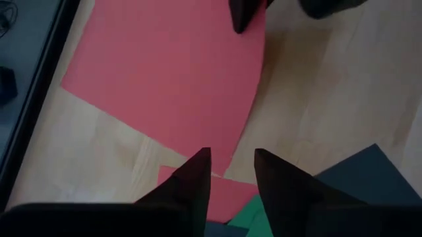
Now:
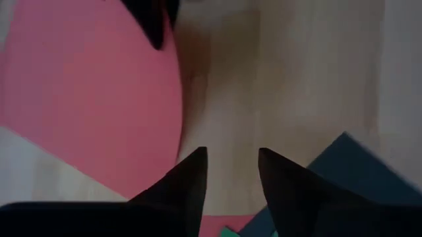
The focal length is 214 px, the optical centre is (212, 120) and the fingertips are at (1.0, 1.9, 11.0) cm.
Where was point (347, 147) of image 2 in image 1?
[373, 156]
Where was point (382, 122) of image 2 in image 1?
[408, 142]
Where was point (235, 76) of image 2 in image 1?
[296, 81]
